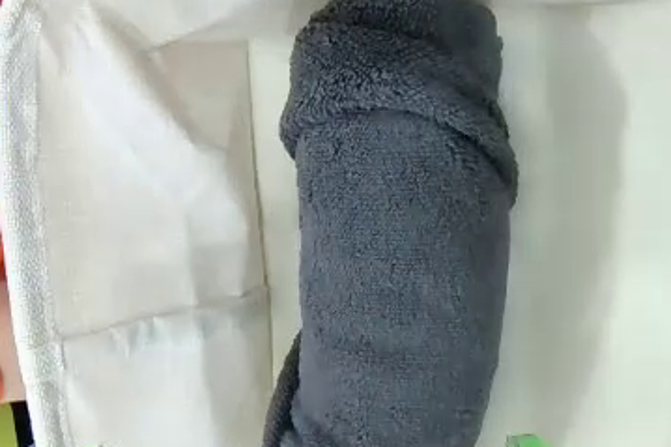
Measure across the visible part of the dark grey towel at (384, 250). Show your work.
Physical size ≈ 6.8 cm
Edge pixels: (302, 246), (509, 257)
Size in the image = √((509 − 302)² + (257 − 246)²) = 207 px
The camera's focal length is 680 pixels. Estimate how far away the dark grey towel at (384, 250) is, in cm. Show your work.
Depth = focal length × physical size / size in the image = 680 × 6.8 / 207 = 22.3 cm
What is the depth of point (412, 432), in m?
0.21
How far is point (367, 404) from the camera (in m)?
0.21
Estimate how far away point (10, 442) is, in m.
1.53
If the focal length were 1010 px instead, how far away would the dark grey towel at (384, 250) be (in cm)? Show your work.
Depth = focal length × physical size / size in the image = 1010 × 6.8 / 207 = 33.2 cm
